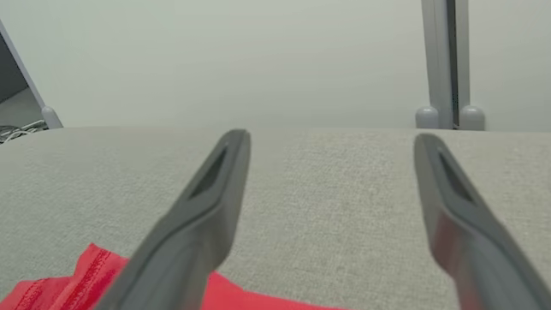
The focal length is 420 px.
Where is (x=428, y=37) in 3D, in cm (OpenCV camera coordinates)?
(23.5, -18.3, 61.5)

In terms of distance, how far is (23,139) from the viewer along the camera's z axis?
0.661 m

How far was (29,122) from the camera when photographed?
184.9 cm

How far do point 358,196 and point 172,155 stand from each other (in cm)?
23.0

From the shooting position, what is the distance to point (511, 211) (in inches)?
10.51

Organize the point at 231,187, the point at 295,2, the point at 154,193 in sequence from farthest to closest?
the point at 295,2
the point at 154,193
the point at 231,187

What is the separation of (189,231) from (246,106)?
789mm

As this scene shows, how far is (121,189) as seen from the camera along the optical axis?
426 millimetres

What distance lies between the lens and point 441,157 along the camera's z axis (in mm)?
93

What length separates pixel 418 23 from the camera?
60.9cm

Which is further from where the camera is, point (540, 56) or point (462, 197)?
point (540, 56)

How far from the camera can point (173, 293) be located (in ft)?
0.233

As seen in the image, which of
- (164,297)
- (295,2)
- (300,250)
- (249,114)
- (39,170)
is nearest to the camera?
(164,297)

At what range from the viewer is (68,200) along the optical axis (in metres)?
0.431

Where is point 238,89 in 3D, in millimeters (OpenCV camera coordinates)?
(-72, -131, 844)

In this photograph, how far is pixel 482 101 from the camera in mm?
633

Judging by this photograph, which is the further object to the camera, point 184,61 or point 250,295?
point 184,61

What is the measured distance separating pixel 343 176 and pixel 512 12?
1.307 feet

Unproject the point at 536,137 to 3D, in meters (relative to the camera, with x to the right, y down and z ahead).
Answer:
(0.237, -0.015, 0.352)

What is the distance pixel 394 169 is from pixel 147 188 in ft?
0.744

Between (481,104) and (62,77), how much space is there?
0.976 metres

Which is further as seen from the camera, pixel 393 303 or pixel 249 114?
pixel 249 114

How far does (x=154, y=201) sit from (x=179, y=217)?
12.53 inches
